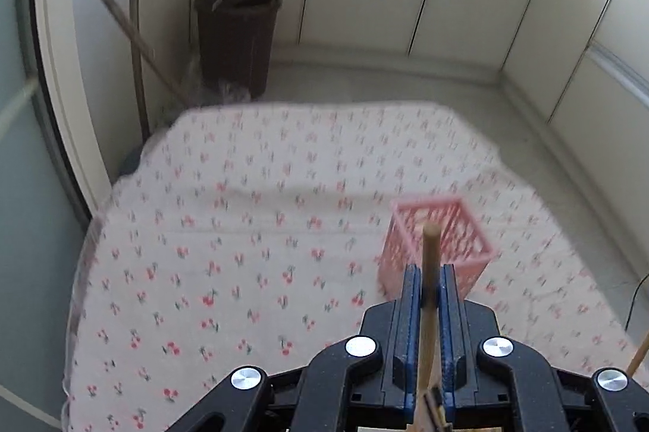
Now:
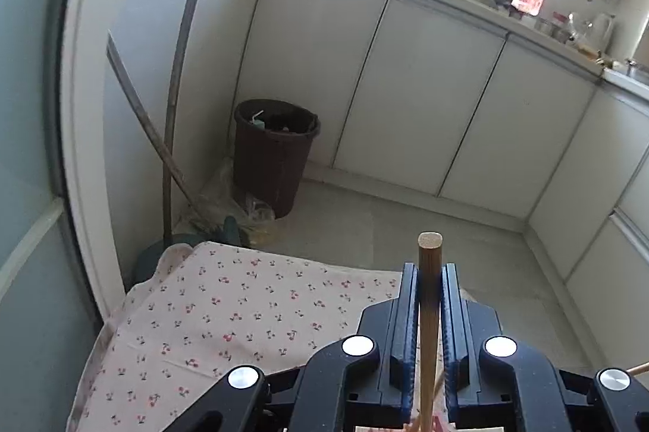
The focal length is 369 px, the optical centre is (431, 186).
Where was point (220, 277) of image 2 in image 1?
[206, 135]
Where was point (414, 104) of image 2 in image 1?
out of view
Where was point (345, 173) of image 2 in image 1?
[313, 47]
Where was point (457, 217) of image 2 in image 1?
[431, 74]
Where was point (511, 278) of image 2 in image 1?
[495, 124]
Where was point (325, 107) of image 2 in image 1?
out of view
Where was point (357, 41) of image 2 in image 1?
out of view
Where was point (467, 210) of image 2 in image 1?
[440, 65]
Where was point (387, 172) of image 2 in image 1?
[355, 38]
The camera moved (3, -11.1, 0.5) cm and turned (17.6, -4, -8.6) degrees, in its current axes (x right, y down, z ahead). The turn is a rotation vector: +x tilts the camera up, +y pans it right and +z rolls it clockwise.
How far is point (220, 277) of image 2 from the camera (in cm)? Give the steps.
Match in image 1: (206, 135)
Lens distortion: too large to triangulate
Estimated depth: about 48.0 cm
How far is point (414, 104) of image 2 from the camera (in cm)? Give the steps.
Match in image 1: out of view, so can't triangulate
Estimated depth: about 119.3 cm
